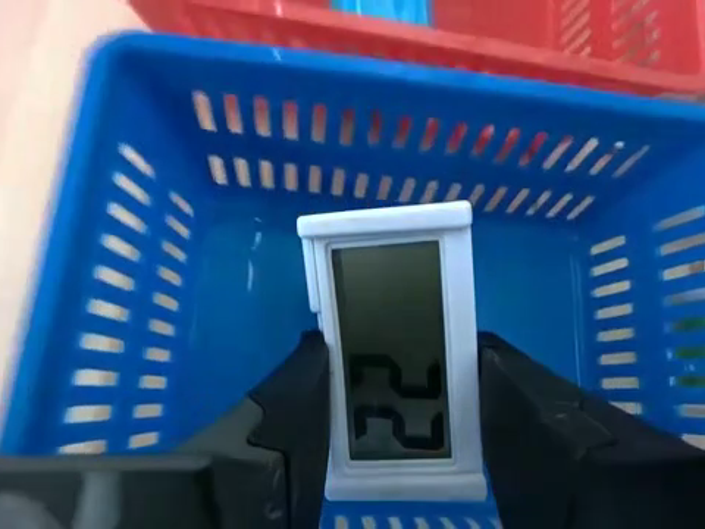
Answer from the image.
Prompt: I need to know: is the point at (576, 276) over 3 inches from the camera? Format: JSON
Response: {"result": true}

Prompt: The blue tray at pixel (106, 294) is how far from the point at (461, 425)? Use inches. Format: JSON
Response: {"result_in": 3.1}

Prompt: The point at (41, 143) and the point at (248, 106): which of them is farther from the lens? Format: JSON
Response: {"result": "point at (41, 143)"}

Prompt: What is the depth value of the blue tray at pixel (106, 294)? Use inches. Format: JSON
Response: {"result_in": 4.0}

